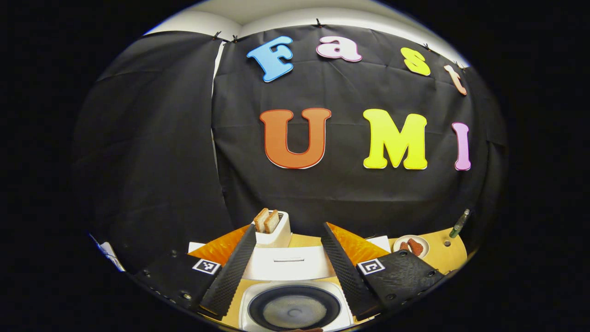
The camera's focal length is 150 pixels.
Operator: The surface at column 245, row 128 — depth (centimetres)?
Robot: Around 61.6 centimetres.
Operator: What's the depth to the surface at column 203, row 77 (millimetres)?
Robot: I'd estimate 480 millimetres.
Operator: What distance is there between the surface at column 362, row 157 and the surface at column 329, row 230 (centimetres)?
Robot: About 49.4 centimetres.
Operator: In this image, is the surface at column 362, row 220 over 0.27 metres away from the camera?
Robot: Yes.
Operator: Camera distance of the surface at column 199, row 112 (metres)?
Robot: Maybe 0.526 metres.
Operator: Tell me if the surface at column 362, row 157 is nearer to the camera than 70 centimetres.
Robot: Yes.
